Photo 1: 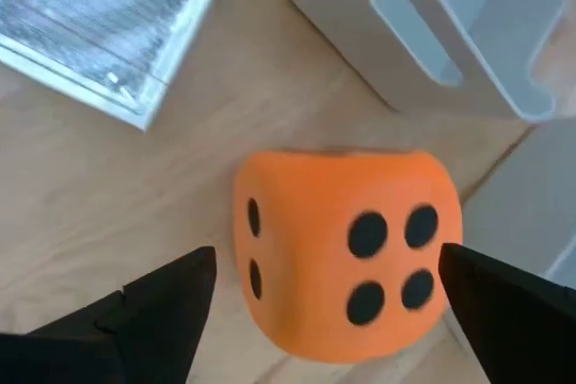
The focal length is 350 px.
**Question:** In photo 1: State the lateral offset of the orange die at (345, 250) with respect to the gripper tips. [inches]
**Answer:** Just about 0.3in to the right.

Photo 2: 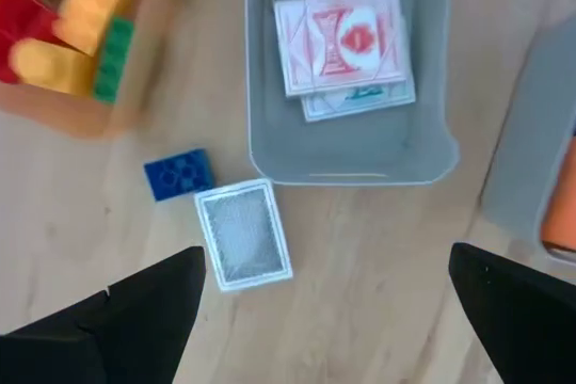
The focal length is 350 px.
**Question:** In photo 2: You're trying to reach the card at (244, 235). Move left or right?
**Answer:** left

